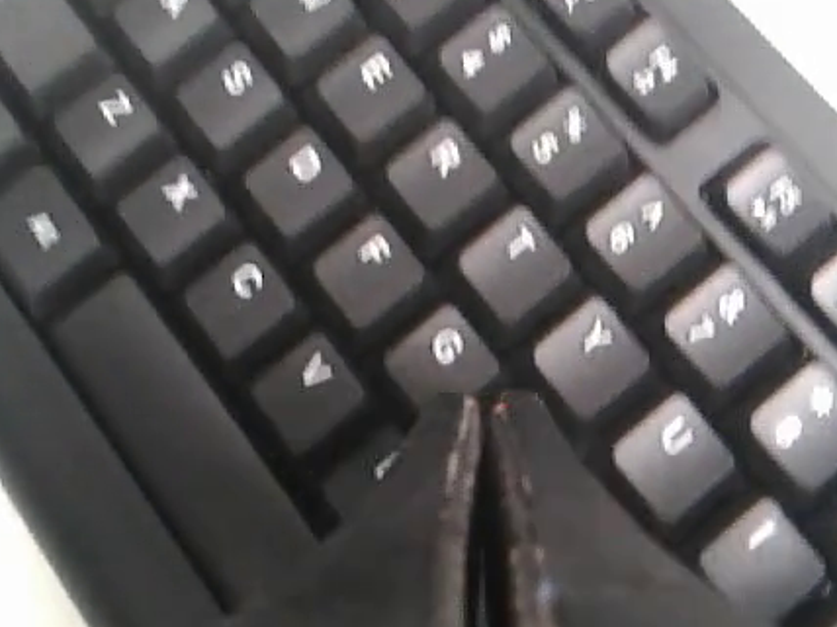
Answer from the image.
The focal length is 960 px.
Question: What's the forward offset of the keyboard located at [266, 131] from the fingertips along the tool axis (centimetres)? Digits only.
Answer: 5.9

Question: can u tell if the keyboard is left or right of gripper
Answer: left

